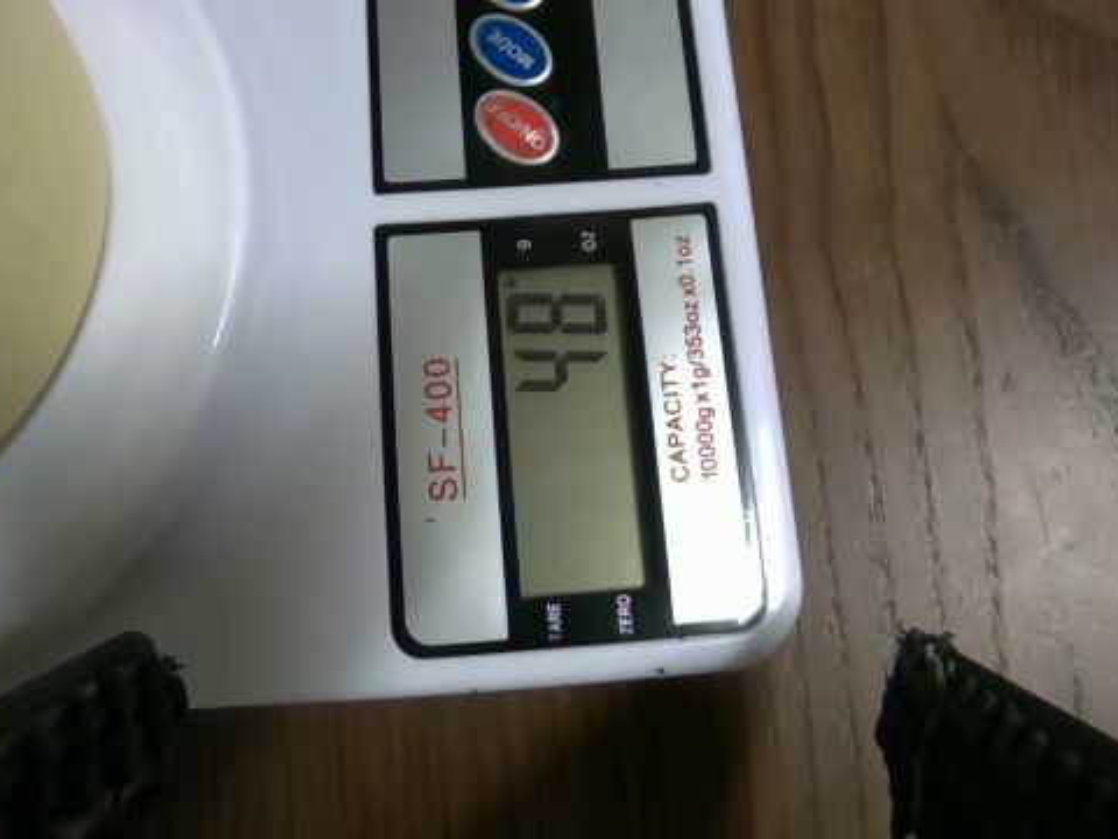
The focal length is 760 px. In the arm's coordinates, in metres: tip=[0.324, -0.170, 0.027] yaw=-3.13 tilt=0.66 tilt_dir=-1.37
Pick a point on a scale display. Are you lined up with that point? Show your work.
Scale display: at (571, 420)
Where the gripper would land, going straight down: (546, 671)
Error right in the image: about 0.003 m
Error up in the image: about 0.038 m
Image right, in the arm's axes = (cos(yaw), sin(yaw)) = (cos(-3.13), sin(-3.13)) = (-1.000, -0.012)
Image up, in the arm's axes = (-sin(yaw), cos(yaw)) = (0.012, -1.000)
Move = error right * image right + error up * image up = 0.003 * (-1.000, -0.012) + 0.038 * (0.012, -1.000) = (-0.003, -0.038) m
Target = tip + move = (0.324, -0.170) + (-0.003, -0.038) = (0.321, -0.208) m
Distance to move = sqrt((-0.003)^2 + (-0.038)^2) = 0.038 m
Lined up (within 0.02 m)? 0.038 >= 0.02, so no
